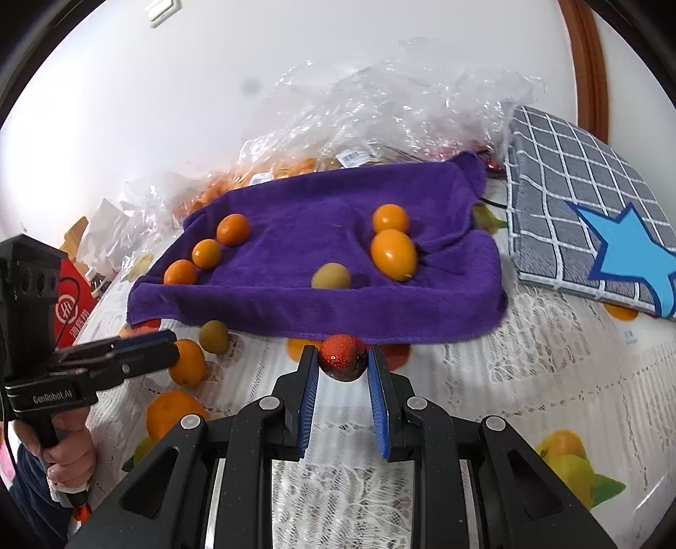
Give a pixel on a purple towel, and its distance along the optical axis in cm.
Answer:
[320,237], 25.5 cm

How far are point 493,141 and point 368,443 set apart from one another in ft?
1.076

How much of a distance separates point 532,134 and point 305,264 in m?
0.324

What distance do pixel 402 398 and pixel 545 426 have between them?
9.4 cm

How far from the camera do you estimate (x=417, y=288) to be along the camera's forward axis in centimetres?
13.5

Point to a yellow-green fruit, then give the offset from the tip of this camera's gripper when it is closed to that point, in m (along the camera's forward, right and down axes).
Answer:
[215,335], offset (0.045, -0.095, 0.000)

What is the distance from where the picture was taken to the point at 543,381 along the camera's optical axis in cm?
10.9

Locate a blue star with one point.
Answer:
(590, 214)

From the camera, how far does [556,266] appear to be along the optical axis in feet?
0.447

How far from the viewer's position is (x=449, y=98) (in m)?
0.235

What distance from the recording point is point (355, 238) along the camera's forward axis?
222 millimetres

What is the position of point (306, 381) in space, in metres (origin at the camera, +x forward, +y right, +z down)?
(0.092, -0.013, 0.035)

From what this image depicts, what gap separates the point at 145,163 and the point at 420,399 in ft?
2.515

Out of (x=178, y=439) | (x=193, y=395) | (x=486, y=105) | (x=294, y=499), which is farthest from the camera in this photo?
(x=486, y=105)

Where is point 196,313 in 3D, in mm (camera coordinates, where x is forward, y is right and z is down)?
(202, -129, 24)

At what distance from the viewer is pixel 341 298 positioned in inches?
5.74

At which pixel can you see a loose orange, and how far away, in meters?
[187, 363], 0.154 meters

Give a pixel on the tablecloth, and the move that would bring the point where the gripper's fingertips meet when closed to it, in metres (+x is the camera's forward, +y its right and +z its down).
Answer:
(528, 360), offset (-0.007, 0.110, 0.007)

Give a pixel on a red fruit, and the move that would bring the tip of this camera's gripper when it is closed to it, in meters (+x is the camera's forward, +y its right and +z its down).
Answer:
(343, 358), offset (-0.017, -0.001, -0.005)

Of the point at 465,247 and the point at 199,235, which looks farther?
the point at 199,235

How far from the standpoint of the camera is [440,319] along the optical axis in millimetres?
135

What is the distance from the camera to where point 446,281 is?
0.173 m

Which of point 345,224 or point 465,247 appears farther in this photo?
point 345,224
